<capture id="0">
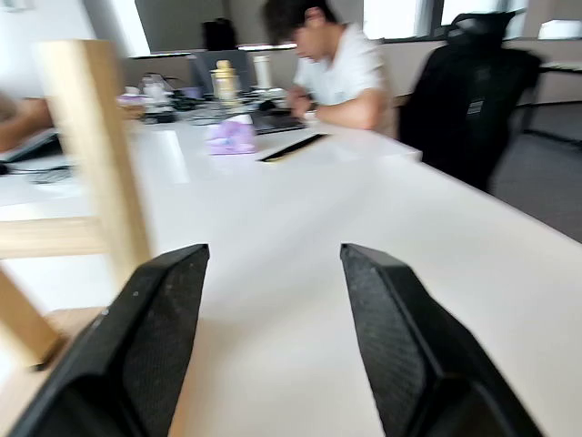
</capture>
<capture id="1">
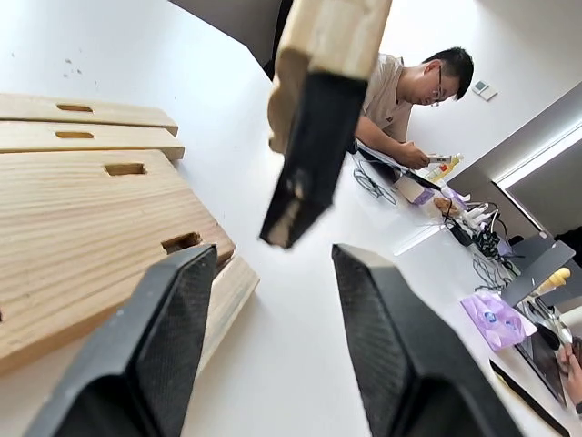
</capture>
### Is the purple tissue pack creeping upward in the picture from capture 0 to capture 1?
no

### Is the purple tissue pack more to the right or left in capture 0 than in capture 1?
left

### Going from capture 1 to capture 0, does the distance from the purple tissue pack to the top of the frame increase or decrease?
decrease

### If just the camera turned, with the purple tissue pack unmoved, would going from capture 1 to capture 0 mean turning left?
no

